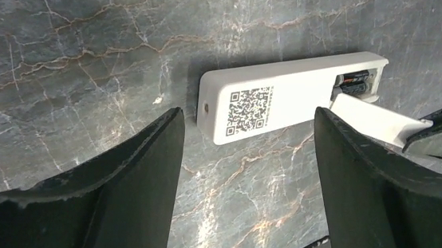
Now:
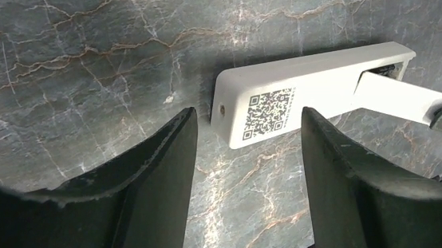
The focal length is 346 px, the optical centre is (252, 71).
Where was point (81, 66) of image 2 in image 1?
[79, 67]
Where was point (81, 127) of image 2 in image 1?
[77, 123]
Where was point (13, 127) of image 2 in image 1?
[15, 121]
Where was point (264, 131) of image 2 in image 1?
[246, 128]
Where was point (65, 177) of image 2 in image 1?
[60, 170]
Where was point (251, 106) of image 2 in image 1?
[232, 102]
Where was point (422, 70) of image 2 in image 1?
[400, 81]
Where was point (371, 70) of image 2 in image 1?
[345, 75]
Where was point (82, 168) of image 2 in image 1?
[76, 162]
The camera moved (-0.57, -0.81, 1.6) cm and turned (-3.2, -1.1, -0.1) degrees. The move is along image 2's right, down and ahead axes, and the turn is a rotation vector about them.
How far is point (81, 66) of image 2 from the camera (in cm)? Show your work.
In image 1: (79, 67)
Lens distortion: small
Without the rotation = (79, 67) rotated by (3.2, 1.1, 0.1) degrees = (87, 47)
Disparity in y = 47 - 66 = -19 px
Pixels from centre = 47 - 71 = -24 px
Depth = (focal length * move down - pixels from centre * move ahead) / disparity = (346 * (-0.81) - (-24) * 1.6) / (-19) = (-280.26 - (-38.4)) / (-19) = -241.86 / (-19) = 12.7 cm
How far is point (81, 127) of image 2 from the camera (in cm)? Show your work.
In image 1: (77, 123)
Lens distortion: small
Without the rotation = (77, 123) rotated by (3.2, 1.1, 0.1) degrees = (86, 103)
Disparity in y = 103 - 127 = -24 px
Pixels from centre = 103 - 71 = 32 px
Depth = (focal length * move down - pixels from centre * move ahead) / disparity = (346 * (-0.81) - 32 * 1.6) / (-24) = (-280.26 - 51.2) / (-24) = -331.46 / (-24) = 13.8 cm
